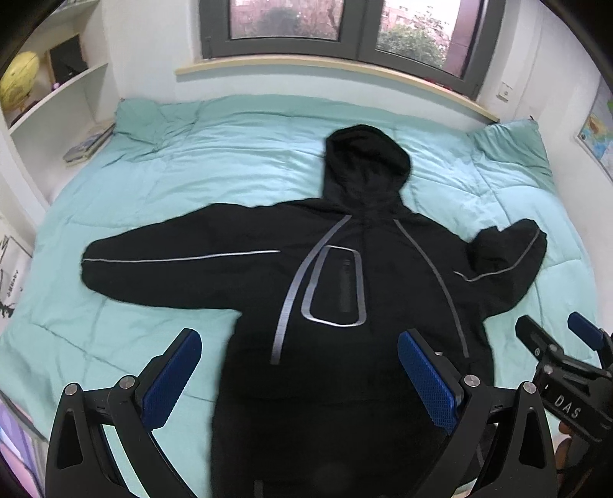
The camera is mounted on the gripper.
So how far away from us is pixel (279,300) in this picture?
40 centimetres.

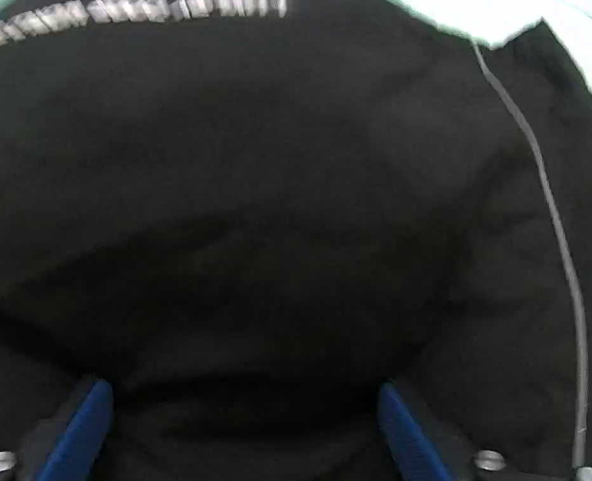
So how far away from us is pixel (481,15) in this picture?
27 centimetres.

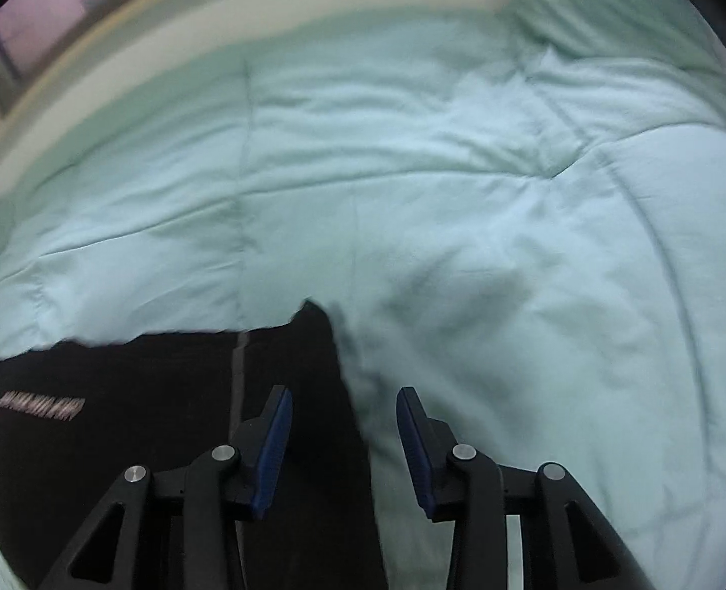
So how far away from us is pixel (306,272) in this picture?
27 centimetres.

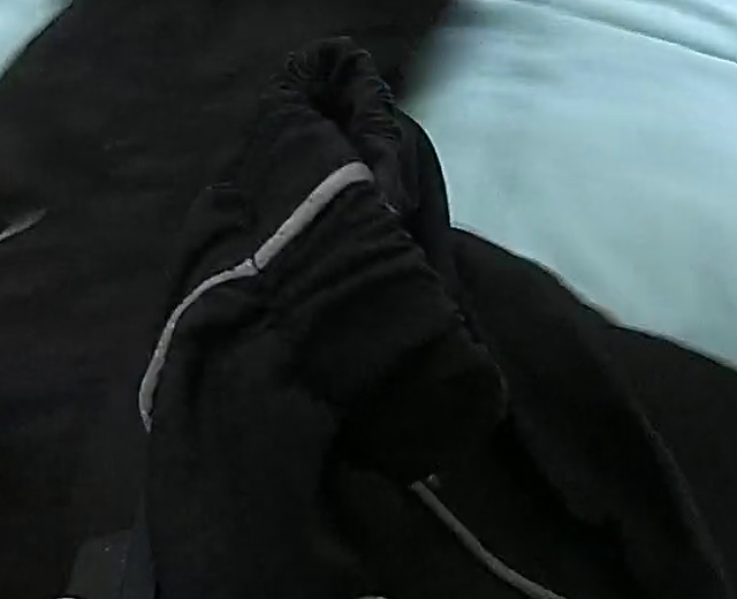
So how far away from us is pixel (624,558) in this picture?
18 centimetres.

